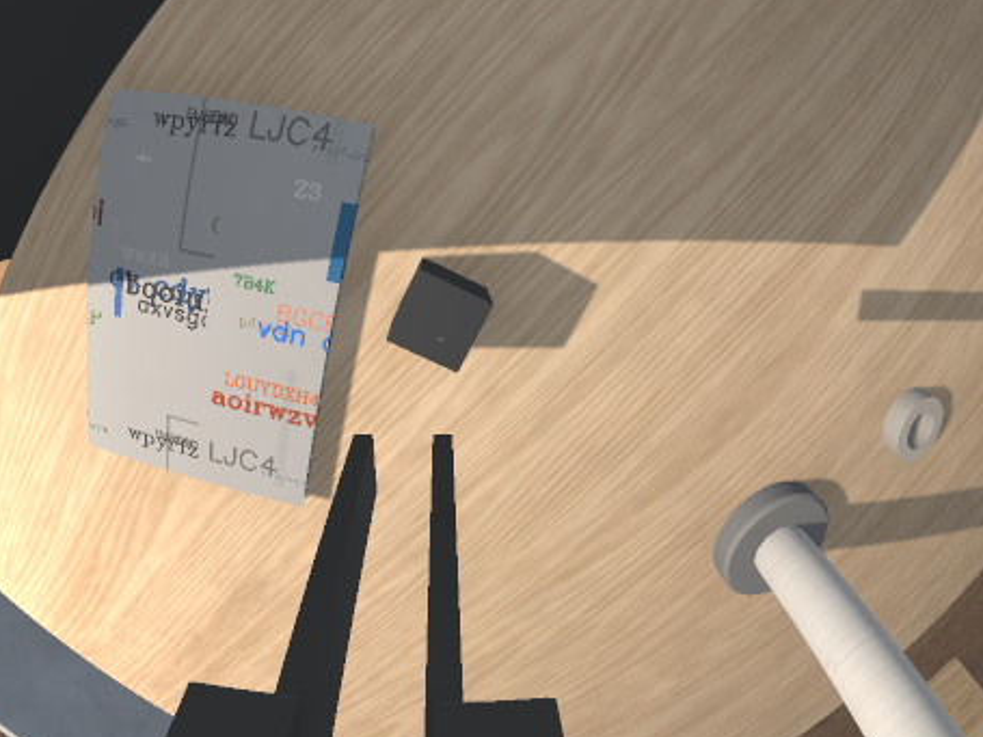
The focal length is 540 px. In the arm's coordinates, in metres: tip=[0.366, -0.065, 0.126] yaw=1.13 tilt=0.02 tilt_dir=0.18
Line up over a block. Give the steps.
Block: at (439, 316)
Going straight down, the gripper lands at: (418, 329)
Offset right in the image: about 0.010 m
Offset up in the image: about 0.006 m
Image right, in the arm's axes = (cos(yaw), sin(yaw)) = (cos(1.13), sin(1.13)) = (0.427, 0.904)
Image up, in the arm's axes = (-sin(yaw), cos(yaw)) = (-0.904, 0.427)
Move = offset right * image right + offset up * image up = 0.010 * (0.427, 0.904) + 0.006 * (-0.904, 0.427) = (-0.001, 0.012) m
Target = tip + move = (0.366, -0.065) + (-0.001, 0.012) = (0.365, -0.053) m
Length of the move = sqrt((-0.001)^2 + 0.012^2) = 0.012 m
Lined up before moving (within 0.02 m)? 0.012 < 0.02, so yes
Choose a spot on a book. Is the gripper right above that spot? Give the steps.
Book: at (217, 284)
Going straight down, the gripper lands at: (418, 329)
Offset right in the image: about -0.102 m
Offset up in the image: about 0.018 m
Image right, in the arm's axes = (cos(yaw), sin(yaw)) = (cos(1.13), sin(1.13)) = (0.427, 0.904)
Image up, in the arm's axes = (-sin(yaw), cos(yaw)) = (-0.904, 0.427)
Move = offset right * image right + offset up * image up = -0.102 * (0.427, 0.904) + 0.018 * (-0.904, 0.427) = (-0.060, -0.085) m
Target = tip + move = (0.366, -0.065) + (-0.060, -0.085) = (0.306, -0.150) m
Length of the move = sqrt((-0.060)^2 + (-0.085)^2) = 0.104 m
Lined up (within 0.02 m)? 0.104 >= 0.02, so no
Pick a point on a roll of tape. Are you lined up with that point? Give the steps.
Roll of tape: at (921, 429)
Going straight down, the gripper lands at: (418, 329)
Offset right in the image: about 0.374 m
Offset up in the image: about -0.088 m
Image right, in the arm's axes = (cos(yaw), sin(yaw)) = (cos(1.13), sin(1.13)) = (0.427, 0.904)
Image up, in the arm's axes = (-sin(yaw), cos(yaw)) = (-0.904, 0.427)
Move = offset right * image right + offset up * image up = 0.374 * (0.427, 0.904) + (-0.088) * (-0.904, 0.427) = (0.239, 0.301) m
Target = tip + move = (0.366, -0.065) + (0.239, 0.301) = (0.605, 0.236) m
Length of the move = sqrt(0.239^2 + 0.301^2) = 0.384 m
Lined up (within 0.02 m)? 0.384 >= 0.02, so no
